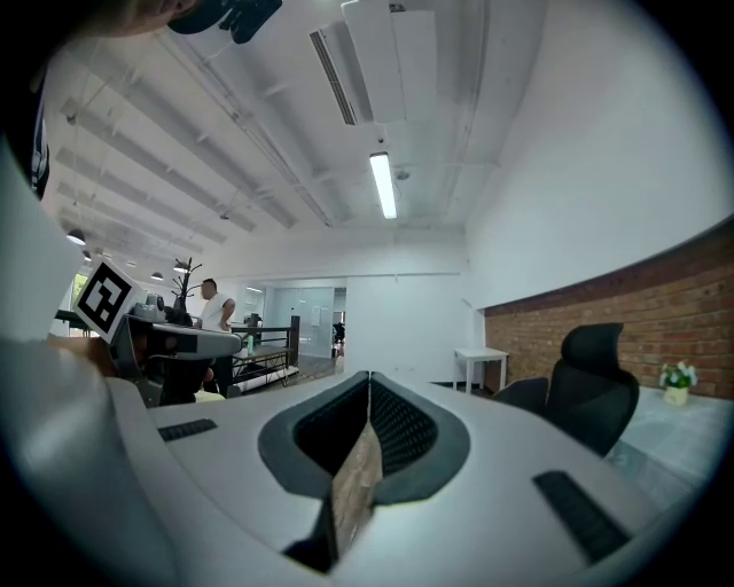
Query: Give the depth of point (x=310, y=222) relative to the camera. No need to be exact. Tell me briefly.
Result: 382 cm from the camera.
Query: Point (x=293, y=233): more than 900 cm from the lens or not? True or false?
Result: false
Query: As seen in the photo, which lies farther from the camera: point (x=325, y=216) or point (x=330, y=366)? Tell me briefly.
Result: I think point (x=330, y=366).
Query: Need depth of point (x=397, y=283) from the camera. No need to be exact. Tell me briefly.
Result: 320 cm or so.
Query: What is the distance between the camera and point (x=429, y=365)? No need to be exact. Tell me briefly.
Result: I'd estimate 280 cm.
